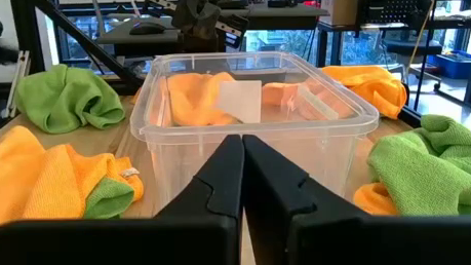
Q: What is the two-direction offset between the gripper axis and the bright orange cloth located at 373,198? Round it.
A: Right by 15 cm; down by 17 cm.
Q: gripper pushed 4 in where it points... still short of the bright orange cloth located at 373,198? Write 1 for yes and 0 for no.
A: 1
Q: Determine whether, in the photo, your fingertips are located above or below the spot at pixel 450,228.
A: Above.
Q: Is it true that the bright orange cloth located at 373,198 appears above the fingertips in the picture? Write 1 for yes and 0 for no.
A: 0.
